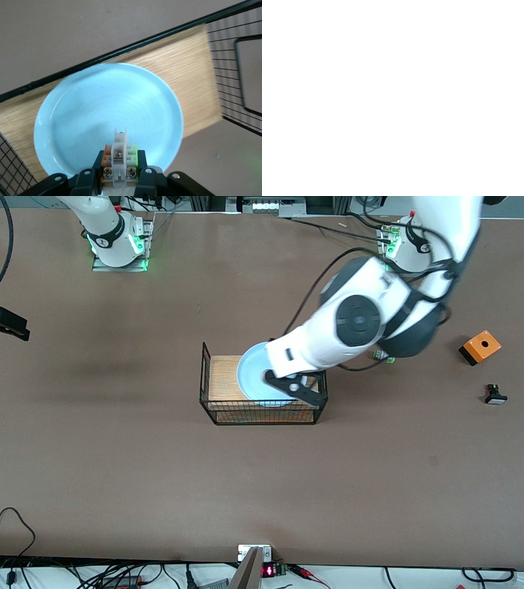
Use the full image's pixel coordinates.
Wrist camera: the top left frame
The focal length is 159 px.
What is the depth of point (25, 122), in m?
0.289
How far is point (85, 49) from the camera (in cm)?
33.4
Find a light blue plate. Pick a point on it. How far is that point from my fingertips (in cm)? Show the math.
Where the fingertips would meet: pixel (122, 159), depth ≈ 16.4 cm
Light blue plate: pixel (102, 110), depth ≈ 25.6 cm
Ahead = object depth − fingertip depth = 25.6 − 16.4 = 9.2 cm
Right of the fingertips ≈ -3.8 cm
Down from the fingertips ≈ -4.5 cm
Distance = √(ahead² + right² + down²) = √(9.2² + (-3.8)² + (-4.5)²) = 10.9 cm
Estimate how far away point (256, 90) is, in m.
0.460
